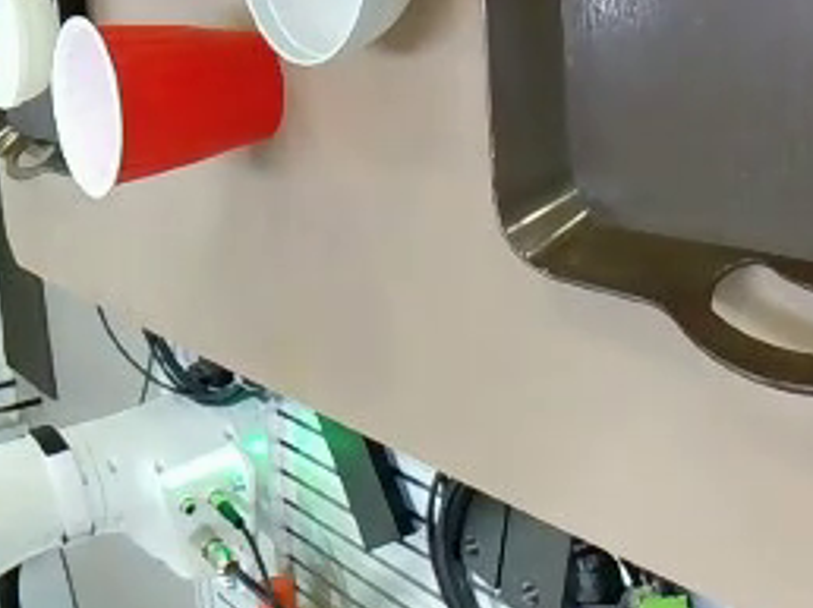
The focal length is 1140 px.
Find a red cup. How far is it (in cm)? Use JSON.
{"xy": [152, 102], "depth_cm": 57.1}
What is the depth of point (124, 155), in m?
0.571
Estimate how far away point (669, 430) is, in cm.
42.2
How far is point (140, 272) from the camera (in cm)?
85.9
